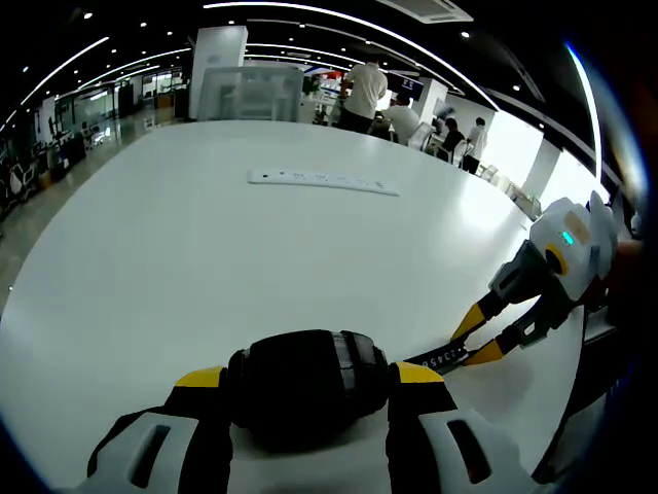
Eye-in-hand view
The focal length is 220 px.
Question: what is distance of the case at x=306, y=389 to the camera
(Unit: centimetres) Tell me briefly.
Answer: 6.9 cm.

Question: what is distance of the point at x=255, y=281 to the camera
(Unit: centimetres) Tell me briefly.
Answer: 19.7 cm.

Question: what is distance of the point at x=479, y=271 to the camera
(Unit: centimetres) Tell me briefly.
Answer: 29.1 cm.

